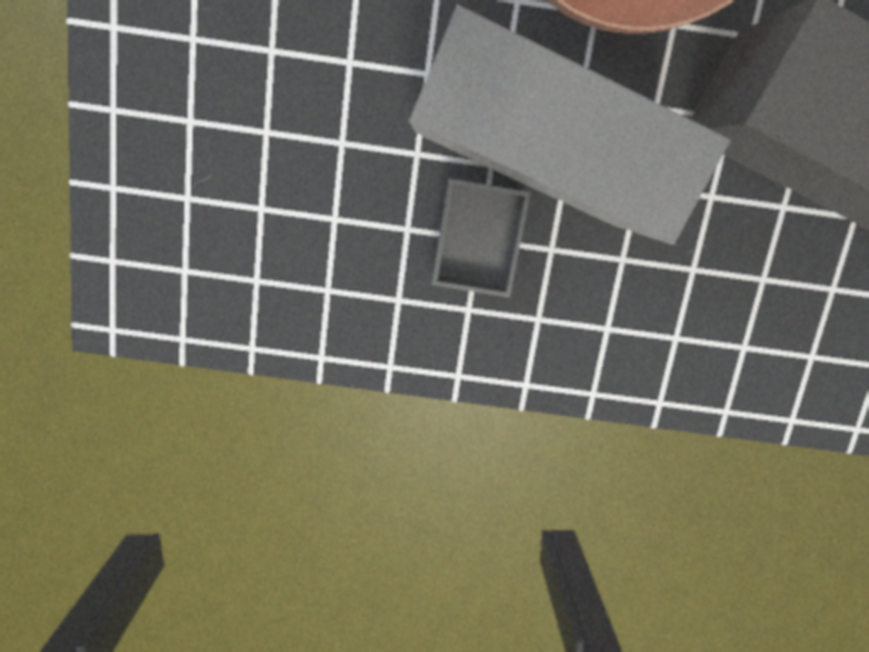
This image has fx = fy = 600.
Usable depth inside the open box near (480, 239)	2.5 centimeters
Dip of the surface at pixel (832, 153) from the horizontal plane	0°
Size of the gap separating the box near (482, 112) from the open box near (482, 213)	0.4 centimeters
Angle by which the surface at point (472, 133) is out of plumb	90°
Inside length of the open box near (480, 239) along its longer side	6.5 centimeters
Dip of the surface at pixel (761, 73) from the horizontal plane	90°
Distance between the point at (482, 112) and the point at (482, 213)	12.5 centimeters
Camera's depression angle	75°
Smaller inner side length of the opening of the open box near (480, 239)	4.8 centimeters
